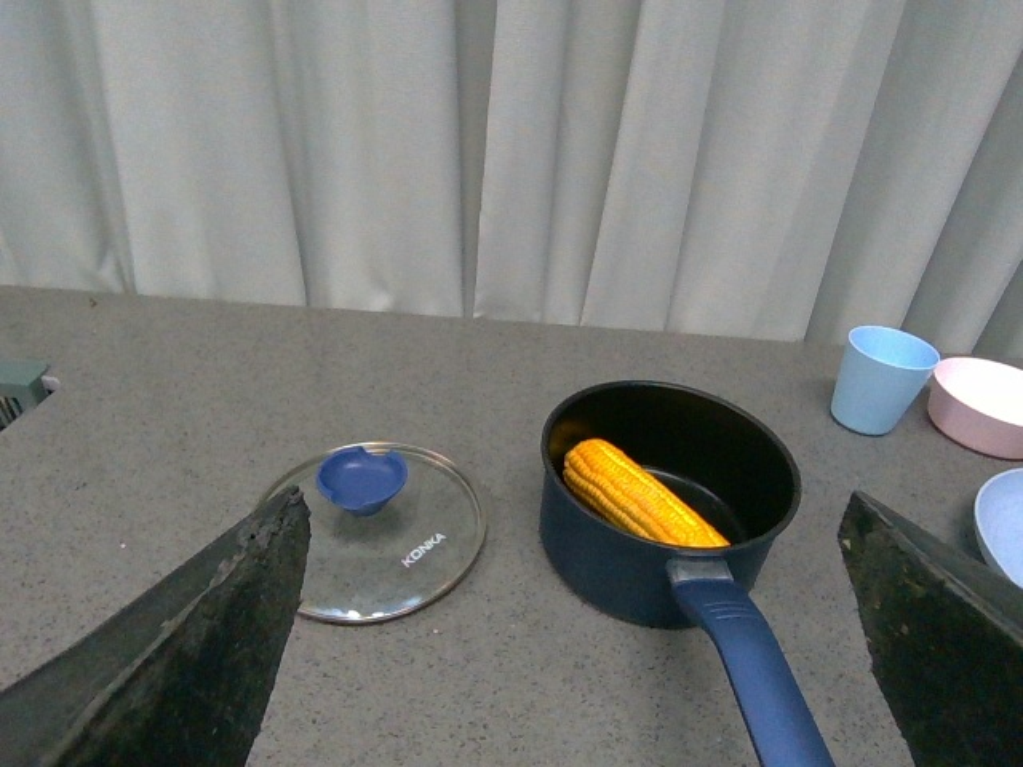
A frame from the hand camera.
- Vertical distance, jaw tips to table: 27.7 cm
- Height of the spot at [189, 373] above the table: 0.0 cm
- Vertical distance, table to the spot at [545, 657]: 0.0 cm
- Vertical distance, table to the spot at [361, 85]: 24.2 cm
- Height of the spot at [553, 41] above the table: 29.2 cm
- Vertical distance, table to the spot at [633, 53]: 28.8 cm
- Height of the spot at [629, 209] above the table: 14.6 cm
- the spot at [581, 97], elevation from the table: 24.4 cm
